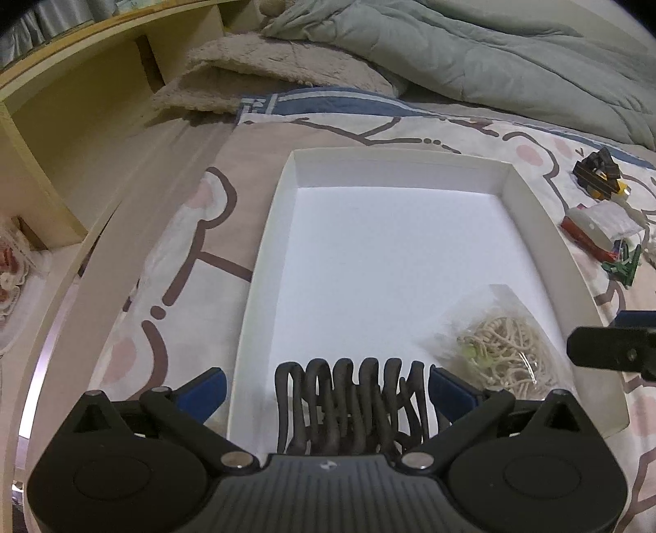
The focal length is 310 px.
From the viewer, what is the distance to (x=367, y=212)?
0.317m

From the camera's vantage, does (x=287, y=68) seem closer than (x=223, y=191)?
No

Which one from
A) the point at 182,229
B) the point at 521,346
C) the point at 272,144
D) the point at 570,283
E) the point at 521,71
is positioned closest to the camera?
the point at 521,346

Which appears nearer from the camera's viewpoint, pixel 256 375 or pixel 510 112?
pixel 256 375

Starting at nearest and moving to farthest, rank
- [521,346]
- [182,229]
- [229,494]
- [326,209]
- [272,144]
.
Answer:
[229,494]
[521,346]
[182,229]
[326,209]
[272,144]

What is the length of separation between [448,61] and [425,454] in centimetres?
68.1

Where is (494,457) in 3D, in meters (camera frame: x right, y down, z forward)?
(0.038, 0.035, 0.055)

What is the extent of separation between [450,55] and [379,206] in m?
0.458

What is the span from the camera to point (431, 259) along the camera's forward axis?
0.901 feet

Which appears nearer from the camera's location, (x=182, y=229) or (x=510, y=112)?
(x=182, y=229)

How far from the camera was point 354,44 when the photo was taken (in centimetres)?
41.8

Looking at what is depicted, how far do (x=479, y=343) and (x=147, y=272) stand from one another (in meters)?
0.291

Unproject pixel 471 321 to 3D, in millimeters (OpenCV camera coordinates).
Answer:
(119, 17, 233)

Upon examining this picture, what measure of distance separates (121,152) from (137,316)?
48.7 cm

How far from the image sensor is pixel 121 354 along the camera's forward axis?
212 mm

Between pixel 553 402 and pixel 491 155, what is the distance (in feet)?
1.396

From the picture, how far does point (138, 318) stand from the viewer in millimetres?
228

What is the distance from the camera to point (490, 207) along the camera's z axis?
1.042ft

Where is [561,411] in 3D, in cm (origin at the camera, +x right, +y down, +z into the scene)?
(7.5, 3.6, 7.2)

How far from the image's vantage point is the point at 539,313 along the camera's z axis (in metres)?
0.232

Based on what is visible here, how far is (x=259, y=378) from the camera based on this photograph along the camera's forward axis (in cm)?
20.2

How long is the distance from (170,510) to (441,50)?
2.363 ft

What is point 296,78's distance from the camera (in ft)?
1.414
